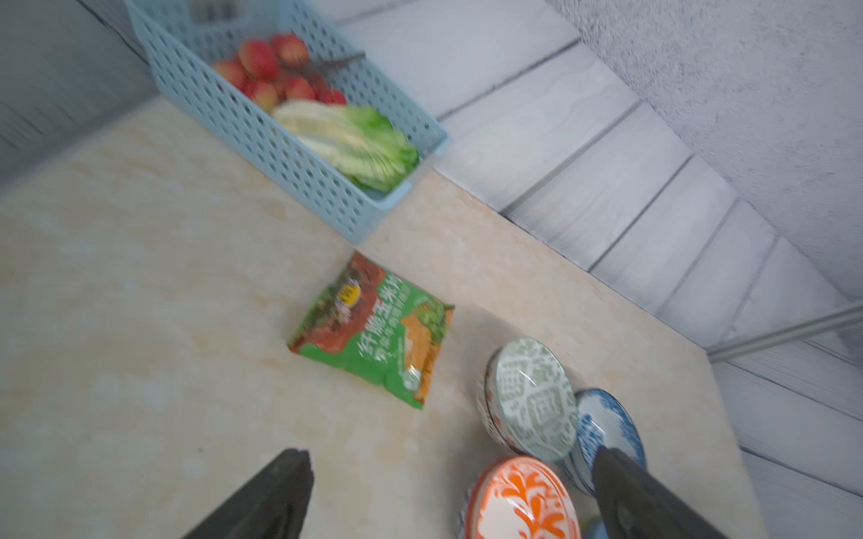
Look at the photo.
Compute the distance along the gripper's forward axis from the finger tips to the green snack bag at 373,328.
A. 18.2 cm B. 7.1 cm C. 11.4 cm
A. 18.2 cm
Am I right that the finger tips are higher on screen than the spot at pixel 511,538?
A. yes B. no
A. yes
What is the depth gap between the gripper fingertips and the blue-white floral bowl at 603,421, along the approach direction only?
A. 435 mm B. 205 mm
B. 205 mm
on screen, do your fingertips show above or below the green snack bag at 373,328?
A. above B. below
B. below
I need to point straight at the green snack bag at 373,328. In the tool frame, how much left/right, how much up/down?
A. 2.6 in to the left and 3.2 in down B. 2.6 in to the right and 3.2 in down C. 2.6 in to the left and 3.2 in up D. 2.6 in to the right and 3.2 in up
A. 2.6 in to the left and 3.2 in down
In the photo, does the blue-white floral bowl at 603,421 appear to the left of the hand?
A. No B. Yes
A. No
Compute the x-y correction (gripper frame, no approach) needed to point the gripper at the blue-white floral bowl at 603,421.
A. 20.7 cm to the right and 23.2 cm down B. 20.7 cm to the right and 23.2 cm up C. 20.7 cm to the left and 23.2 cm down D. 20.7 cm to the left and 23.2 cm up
A. 20.7 cm to the right and 23.2 cm down
